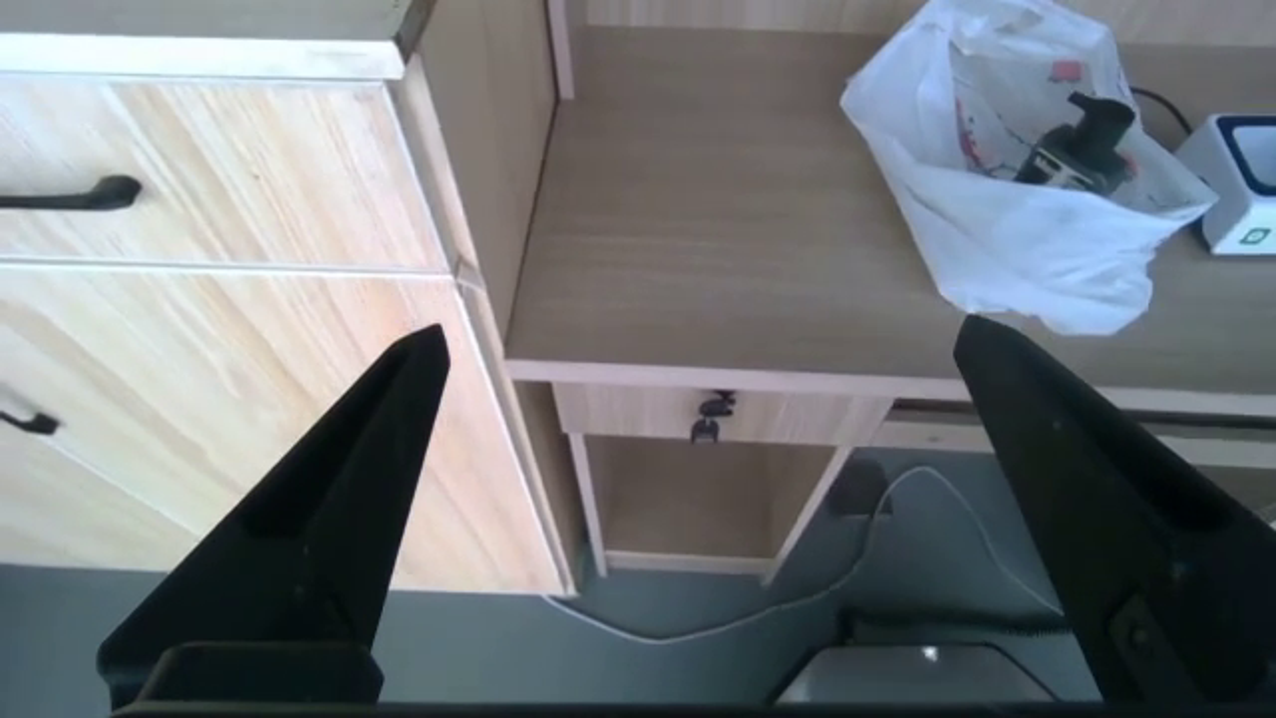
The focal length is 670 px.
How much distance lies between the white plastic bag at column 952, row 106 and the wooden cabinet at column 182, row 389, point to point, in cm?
Around 70.9 cm

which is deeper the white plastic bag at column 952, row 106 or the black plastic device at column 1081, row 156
The white plastic bag

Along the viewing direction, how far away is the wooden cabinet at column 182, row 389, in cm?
Around 53.1 cm

